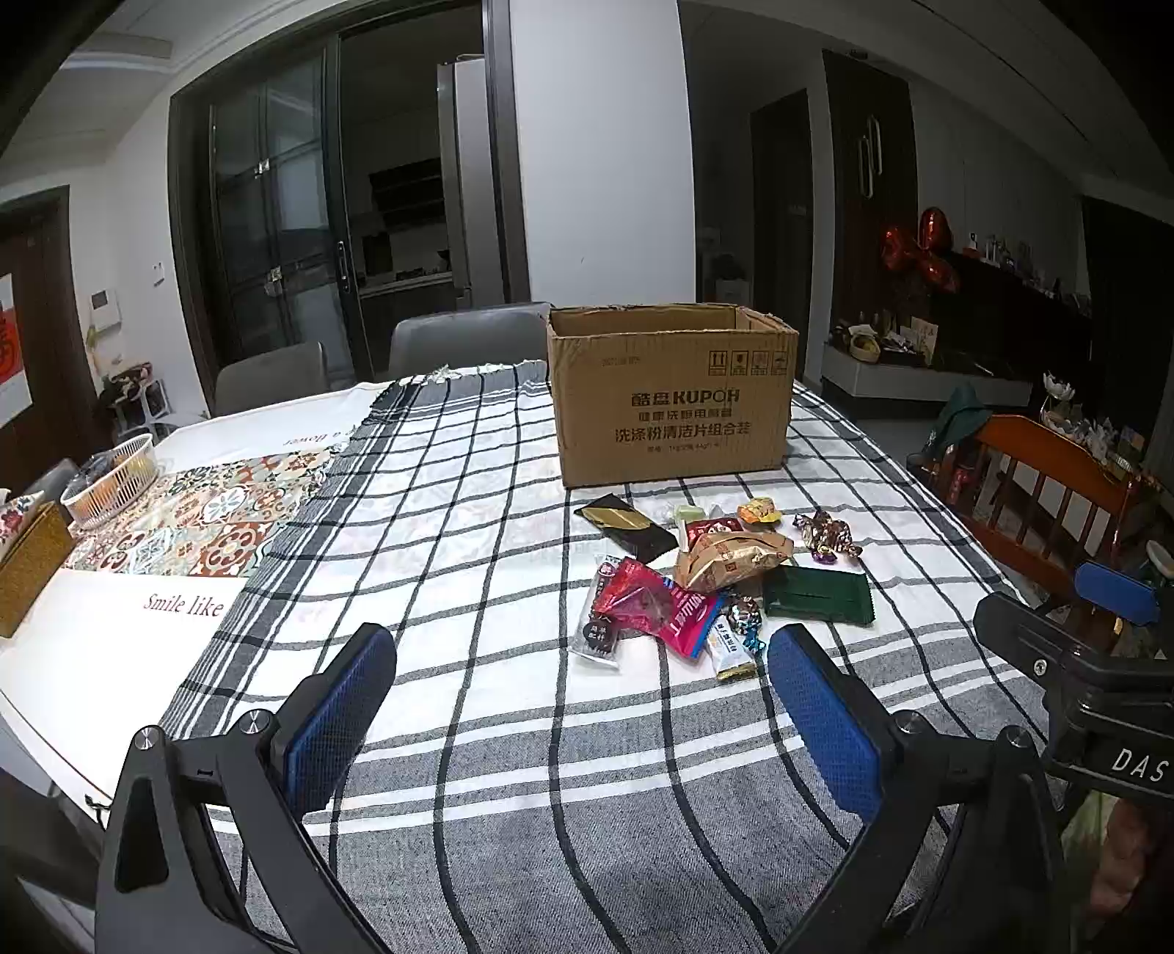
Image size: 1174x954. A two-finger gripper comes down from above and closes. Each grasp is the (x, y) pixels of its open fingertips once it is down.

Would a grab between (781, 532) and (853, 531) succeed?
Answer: Yes

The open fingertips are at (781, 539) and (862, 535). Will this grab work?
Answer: Yes

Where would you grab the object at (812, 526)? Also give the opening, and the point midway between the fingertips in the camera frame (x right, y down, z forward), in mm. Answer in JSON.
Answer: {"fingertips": [[788, 547], [856, 533]], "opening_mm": 75, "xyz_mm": [207, 35, 345]}

